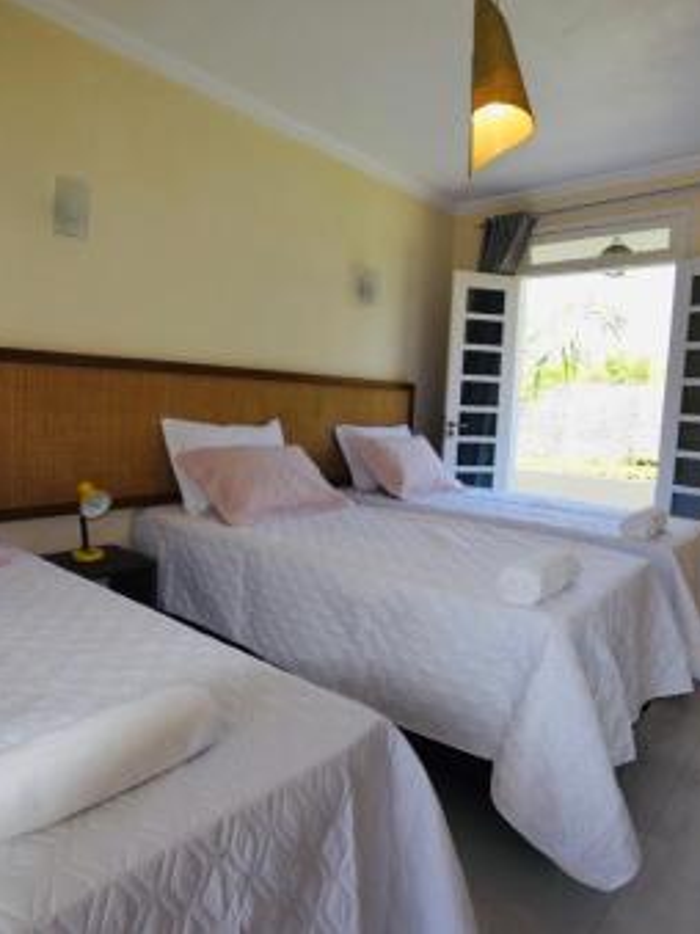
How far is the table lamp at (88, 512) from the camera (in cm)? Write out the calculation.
Opposite edges: (91, 481), (85, 563)
True size ≈ 30.5 cm
Size in pixels = √((91 - 85)² + (563 - 481)²) = 82 px
Focal length ≈ 630 px
Distance = focal length · true size / size in pixels = 630 · 30.5 / 82 = 234.3 cm
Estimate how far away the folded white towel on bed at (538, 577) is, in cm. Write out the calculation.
Opposite edges: (499, 594), (579, 562)
True size ≈ 23.1 cm
Size in pixels = √((579 - 499)² + (594 - 562)²) = 86 px
Distance = focal length · true size / size in pixels = 630 · 23.1 / 86 = 169.2 cm
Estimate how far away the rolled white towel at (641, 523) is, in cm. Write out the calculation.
Opposite edges: (620, 525), (667, 524)
True size ≈ 19.1 cm
Size in pixels = √((667 - 620)² + (525 - 524)²) = 47 px
Distance = focal length · true size / size in pixels = 630 · 19.1 / 47 = 256.0 cm
